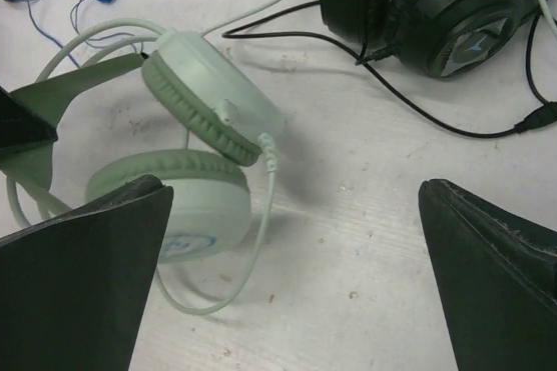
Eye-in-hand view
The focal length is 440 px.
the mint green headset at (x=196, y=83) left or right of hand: left
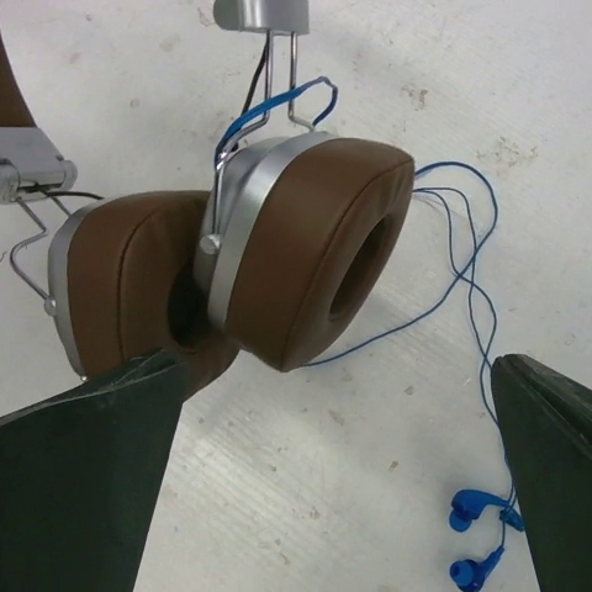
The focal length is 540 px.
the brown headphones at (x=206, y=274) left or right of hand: left
